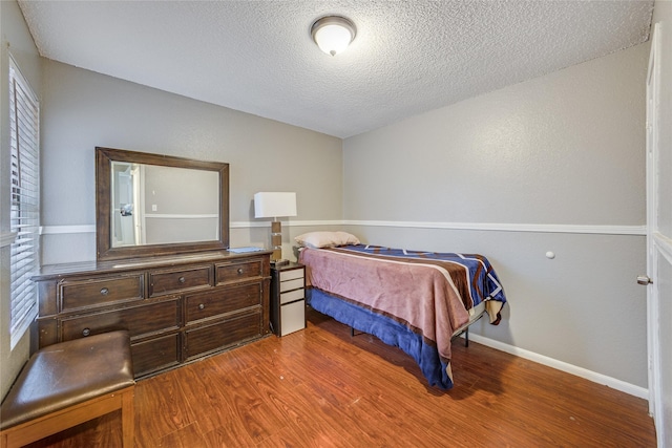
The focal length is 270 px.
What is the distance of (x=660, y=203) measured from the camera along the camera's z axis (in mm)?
1239

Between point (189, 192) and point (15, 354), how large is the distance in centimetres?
157

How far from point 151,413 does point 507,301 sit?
2763mm

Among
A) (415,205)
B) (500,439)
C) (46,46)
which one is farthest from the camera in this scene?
(415,205)

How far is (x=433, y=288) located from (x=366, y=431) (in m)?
0.94

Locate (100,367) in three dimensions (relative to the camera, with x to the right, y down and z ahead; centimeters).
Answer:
(-116, 71, 132)

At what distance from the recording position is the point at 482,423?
154 centimetres

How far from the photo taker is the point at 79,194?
206 centimetres

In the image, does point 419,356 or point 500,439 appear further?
point 419,356

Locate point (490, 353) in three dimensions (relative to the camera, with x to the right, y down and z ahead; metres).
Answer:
(1.36, 1.13, 2.35)

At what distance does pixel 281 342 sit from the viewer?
251 cm

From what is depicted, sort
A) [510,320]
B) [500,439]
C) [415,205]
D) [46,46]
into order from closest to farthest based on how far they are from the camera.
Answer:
[500,439] < [46,46] < [510,320] < [415,205]

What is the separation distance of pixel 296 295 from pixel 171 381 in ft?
3.99

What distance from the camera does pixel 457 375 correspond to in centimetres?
203

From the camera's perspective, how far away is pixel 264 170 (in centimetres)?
311

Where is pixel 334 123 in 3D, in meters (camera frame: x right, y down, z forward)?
(-0.02, -1.24, 3.28)

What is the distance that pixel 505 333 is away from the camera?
2.37m

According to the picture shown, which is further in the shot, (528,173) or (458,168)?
(458,168)

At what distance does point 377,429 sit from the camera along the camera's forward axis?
1.50m

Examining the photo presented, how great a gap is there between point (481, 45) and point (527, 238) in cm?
153

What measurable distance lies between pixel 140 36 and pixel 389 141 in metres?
2.50

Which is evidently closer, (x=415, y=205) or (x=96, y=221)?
(x=96, y=221)

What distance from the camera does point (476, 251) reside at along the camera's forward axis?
8.41 ft
